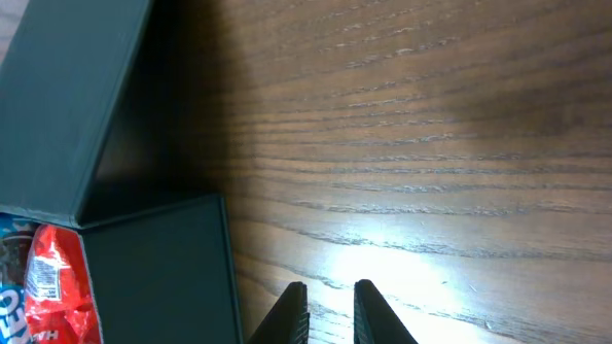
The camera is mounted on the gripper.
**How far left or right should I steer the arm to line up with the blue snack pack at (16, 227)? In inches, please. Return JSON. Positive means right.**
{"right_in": -8.6}

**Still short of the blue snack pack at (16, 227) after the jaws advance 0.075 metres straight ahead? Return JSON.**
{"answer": true}

